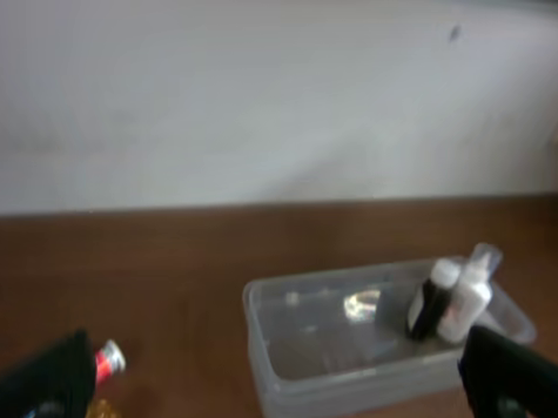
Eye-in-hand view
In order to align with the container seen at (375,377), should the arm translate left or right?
right
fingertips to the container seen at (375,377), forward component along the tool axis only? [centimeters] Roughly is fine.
18 cm
